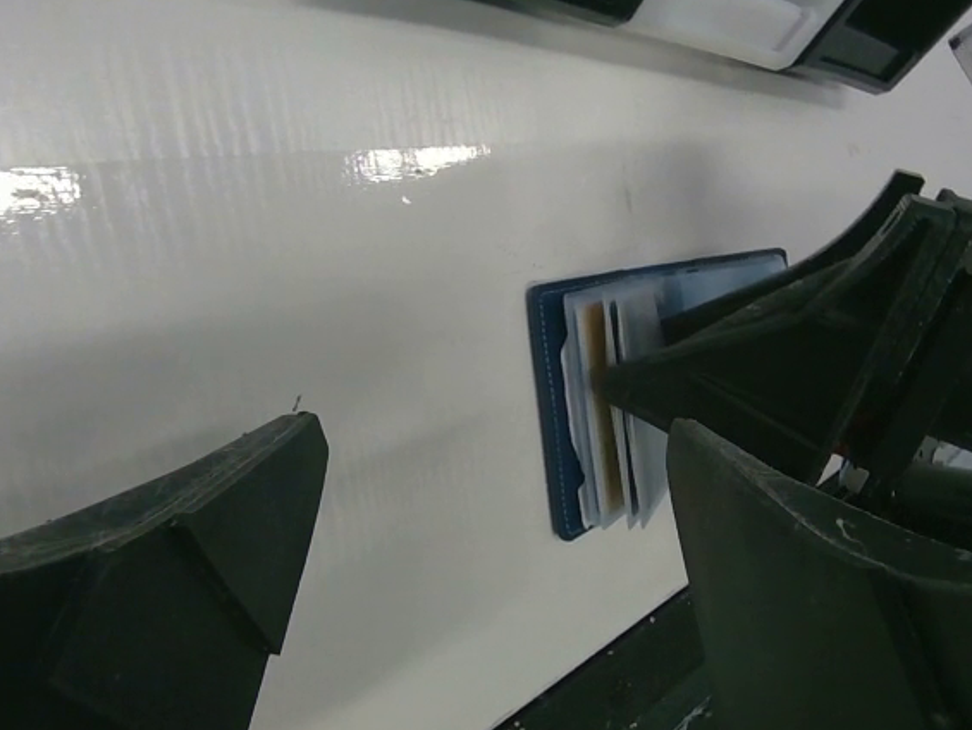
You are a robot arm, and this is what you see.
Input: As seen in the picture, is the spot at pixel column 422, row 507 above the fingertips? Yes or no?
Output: no
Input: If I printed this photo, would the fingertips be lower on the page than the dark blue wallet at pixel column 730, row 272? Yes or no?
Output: yes
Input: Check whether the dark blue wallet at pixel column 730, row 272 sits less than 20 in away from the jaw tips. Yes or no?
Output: yes
